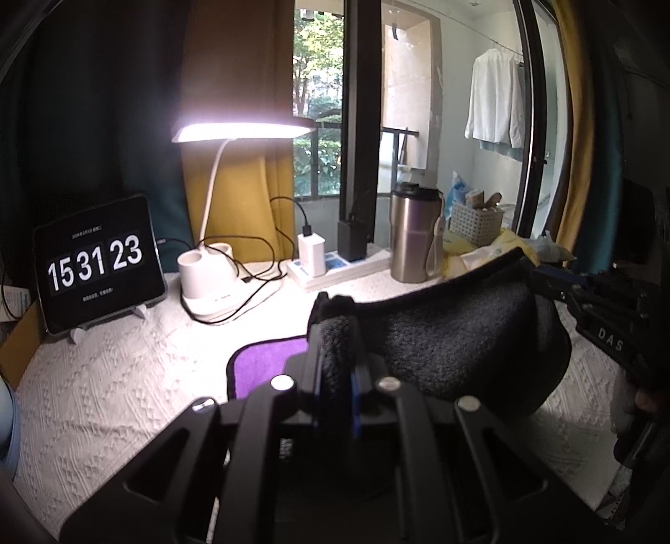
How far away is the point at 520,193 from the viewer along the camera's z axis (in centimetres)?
86.4

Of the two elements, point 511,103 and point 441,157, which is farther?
point 441,157

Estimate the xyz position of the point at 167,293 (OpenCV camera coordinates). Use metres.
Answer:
(-0.281, 0.038, 0.370)

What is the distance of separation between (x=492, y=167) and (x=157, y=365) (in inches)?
103.32

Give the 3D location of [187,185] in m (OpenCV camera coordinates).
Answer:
(-0.228, -0.135, 0.341)

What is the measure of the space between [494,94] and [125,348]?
2.146m

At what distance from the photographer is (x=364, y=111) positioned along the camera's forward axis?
1.579 ft

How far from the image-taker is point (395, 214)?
398 millimetres

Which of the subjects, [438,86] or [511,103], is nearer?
[511,103]

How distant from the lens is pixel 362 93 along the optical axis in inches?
18.12

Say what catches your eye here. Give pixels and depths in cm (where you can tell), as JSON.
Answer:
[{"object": "lit desk lamp", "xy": [235, 133], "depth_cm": 21.6}, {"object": "white tablecloth", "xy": [104, 388]}, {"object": "towel", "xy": [453, 346], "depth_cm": 13.5}]

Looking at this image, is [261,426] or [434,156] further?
[434,156]

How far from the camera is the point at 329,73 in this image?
1.807 meters

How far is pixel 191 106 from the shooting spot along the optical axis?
0.887 feet

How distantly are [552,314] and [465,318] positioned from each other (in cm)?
8.7

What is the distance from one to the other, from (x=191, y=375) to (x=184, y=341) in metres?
0.061

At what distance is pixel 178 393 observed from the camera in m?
0.214

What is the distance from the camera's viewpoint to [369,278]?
44.8 centimetres
